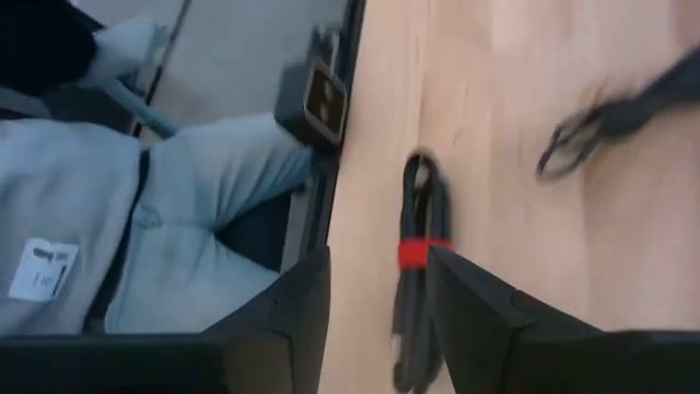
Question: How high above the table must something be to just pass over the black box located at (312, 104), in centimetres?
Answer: approximately 5.3 cm

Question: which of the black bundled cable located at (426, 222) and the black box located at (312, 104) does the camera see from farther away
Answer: the black box

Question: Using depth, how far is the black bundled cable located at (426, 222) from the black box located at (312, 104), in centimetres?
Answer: approximately 10.5 cm

